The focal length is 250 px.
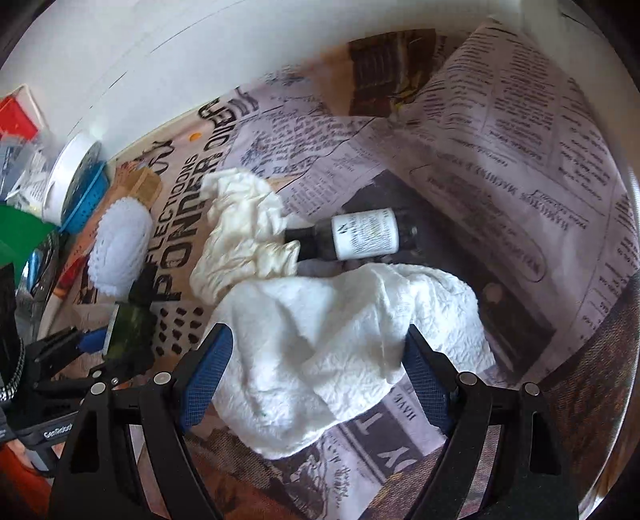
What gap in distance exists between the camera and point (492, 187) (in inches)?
3.98

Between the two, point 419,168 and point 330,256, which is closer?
point 330,256

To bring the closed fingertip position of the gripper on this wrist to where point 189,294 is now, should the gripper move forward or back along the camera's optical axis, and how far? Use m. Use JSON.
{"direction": "forward", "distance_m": 0.044}

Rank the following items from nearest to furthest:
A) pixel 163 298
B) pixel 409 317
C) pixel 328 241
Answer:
pixel 409 317
pixel 328 241
pixel 163 298

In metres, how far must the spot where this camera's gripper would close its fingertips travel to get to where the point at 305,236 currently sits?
0.053

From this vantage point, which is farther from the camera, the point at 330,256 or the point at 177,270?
the point at 177,270

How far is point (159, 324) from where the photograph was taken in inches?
6.63

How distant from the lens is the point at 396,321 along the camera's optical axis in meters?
0.098

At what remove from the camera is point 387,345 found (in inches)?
3.93

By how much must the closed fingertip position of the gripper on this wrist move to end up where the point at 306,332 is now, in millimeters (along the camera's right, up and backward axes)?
(-4, 5, 16)

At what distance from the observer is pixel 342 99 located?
0.245 meters

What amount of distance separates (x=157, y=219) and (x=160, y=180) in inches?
2.52

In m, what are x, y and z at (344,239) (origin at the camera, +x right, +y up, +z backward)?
(0.017, 0.014, -0.131)

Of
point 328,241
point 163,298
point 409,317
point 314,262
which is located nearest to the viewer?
point 409,317

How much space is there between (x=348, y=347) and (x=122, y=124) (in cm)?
48.4

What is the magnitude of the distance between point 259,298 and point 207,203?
0.480ft

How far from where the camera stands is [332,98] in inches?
9.77

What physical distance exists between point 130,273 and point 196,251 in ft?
0.227

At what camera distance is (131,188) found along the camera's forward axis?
0.242 metres

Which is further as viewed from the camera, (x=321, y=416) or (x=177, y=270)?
(x=177, y=270)

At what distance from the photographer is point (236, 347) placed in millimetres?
124

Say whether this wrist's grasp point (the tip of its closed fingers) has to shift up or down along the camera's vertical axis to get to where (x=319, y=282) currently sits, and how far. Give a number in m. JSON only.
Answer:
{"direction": "up", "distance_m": 0.028}

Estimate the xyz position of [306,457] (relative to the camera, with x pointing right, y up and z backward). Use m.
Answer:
(-0.004, -0.104, -0.104)

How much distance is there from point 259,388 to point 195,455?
0.262 feet

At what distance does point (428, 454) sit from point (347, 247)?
0.123 m

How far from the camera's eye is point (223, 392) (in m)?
0.124

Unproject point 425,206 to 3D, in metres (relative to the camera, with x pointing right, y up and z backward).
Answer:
(0.078, 0.040, -0.154)
